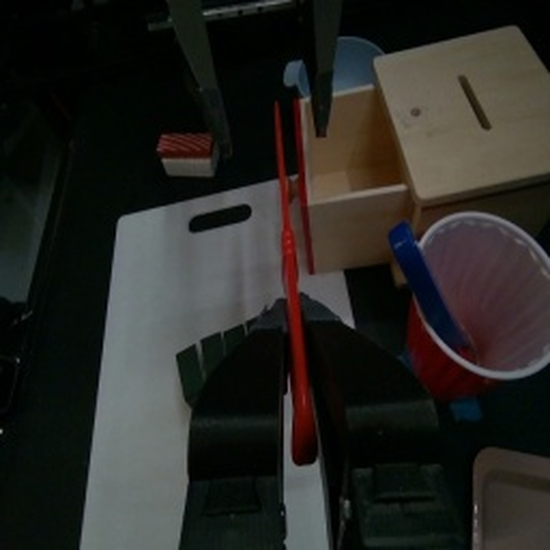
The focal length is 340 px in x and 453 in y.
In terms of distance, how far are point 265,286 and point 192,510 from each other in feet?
1.081

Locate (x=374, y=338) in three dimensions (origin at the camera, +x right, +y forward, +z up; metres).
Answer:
(0.103, 0.353, -0.049)

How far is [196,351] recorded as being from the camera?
0.330m

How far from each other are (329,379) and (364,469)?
19 millimetres

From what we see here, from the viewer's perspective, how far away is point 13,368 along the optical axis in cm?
37.5

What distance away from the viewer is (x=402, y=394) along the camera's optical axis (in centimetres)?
7.5

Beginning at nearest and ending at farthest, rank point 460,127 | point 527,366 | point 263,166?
1. point 527,366
2. point 460,127
3. point 263,166

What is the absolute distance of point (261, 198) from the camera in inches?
17.92

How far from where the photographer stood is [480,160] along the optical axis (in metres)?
0.284

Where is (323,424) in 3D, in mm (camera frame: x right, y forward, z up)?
(15, 109, -36)

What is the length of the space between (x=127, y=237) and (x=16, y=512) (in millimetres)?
253

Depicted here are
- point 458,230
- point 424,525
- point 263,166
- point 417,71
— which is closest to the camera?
point 424,525

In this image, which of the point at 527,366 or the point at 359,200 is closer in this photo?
the point at 527,366

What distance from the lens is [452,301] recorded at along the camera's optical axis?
314 millimetres

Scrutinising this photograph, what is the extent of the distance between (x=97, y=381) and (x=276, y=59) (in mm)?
479

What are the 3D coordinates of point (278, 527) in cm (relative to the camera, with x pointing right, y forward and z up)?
(0.0, 6.4, -3.6)

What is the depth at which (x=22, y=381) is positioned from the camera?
1.240 feet

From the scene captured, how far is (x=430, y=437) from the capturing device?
0.071 m

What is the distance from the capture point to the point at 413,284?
0.697ft

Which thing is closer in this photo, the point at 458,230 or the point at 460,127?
the point at 458,230

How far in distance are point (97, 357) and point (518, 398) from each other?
1.431 ft

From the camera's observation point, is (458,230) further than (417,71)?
No

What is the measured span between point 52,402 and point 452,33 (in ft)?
2.324
